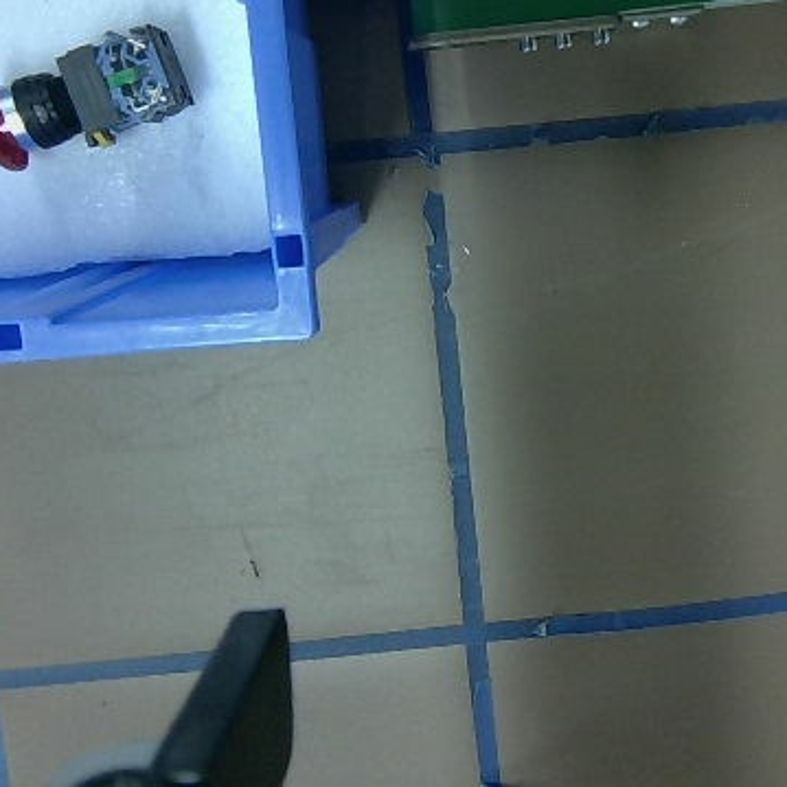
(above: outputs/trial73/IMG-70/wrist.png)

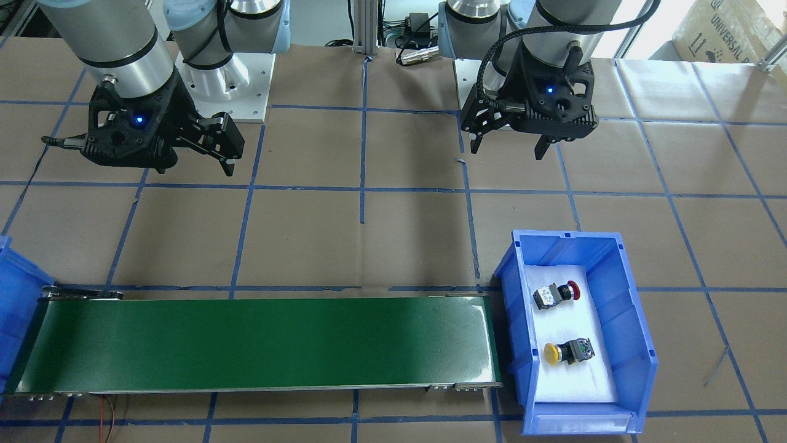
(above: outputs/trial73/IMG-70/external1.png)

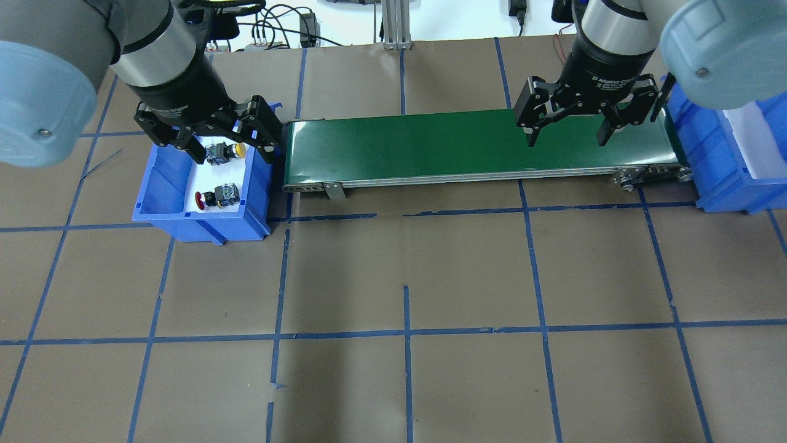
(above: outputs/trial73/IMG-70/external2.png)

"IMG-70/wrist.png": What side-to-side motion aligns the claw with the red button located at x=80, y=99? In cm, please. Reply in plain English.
It comes to 18.5 cm left.
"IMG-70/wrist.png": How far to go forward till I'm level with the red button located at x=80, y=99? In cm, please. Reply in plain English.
Something like 25.1 cm.
